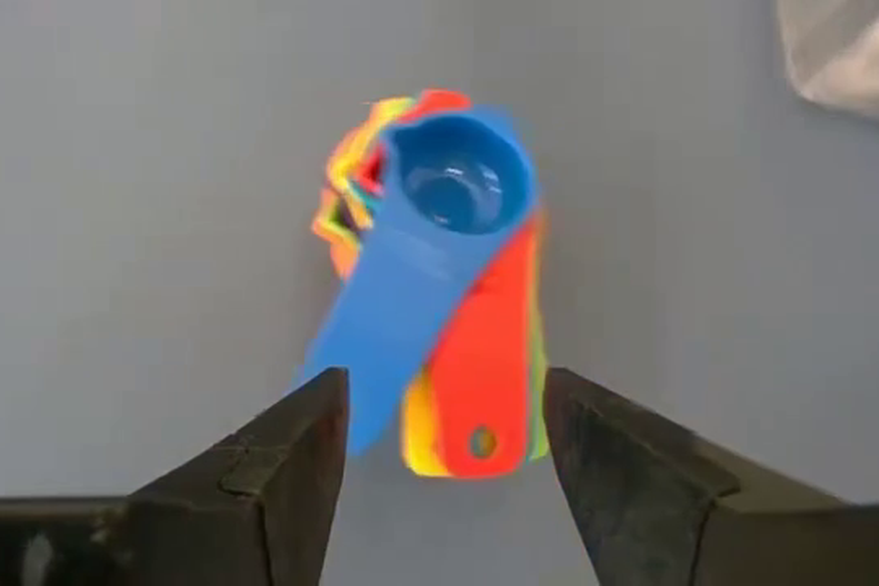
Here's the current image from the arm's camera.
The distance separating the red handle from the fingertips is 6 cm.
